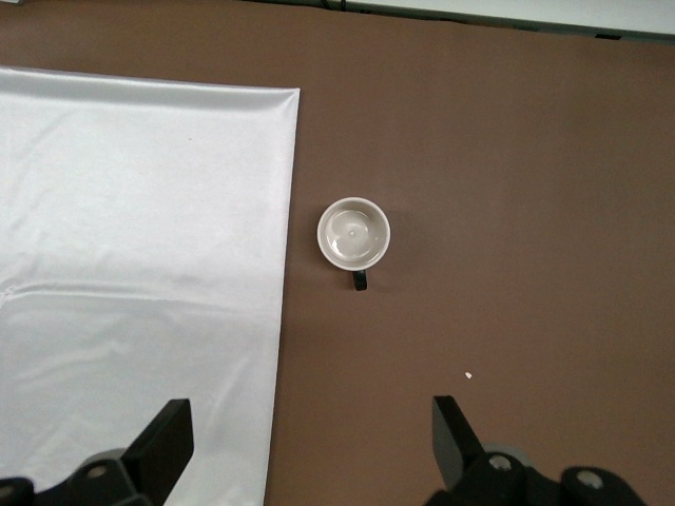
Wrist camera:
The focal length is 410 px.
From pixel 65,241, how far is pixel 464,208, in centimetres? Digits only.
60.7
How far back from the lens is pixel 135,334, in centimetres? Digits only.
62.1
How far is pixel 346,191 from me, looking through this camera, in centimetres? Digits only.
61.4
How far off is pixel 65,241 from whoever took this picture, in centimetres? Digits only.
61.6
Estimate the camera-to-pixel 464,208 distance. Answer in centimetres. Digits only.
61.3
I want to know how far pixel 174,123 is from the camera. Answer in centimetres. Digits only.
61.0
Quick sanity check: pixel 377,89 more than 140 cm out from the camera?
nope
